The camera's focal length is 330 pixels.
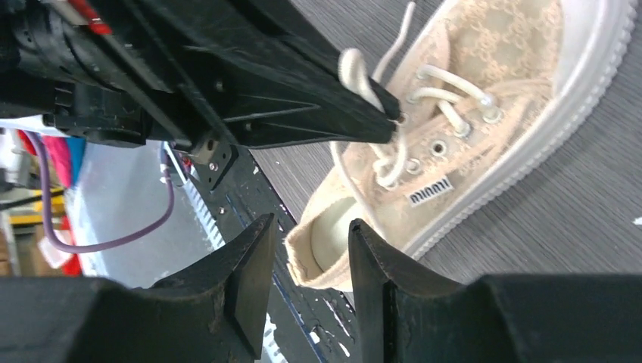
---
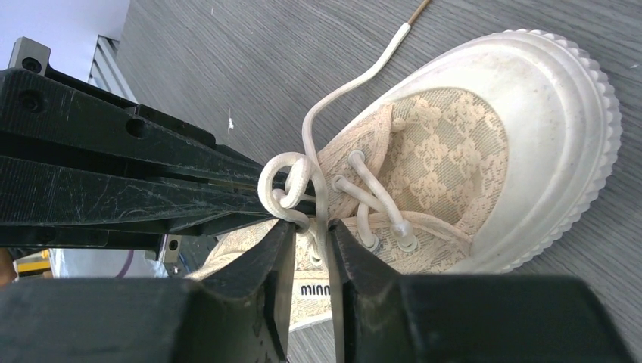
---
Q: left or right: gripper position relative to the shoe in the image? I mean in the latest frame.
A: left
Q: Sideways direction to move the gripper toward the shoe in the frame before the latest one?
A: right
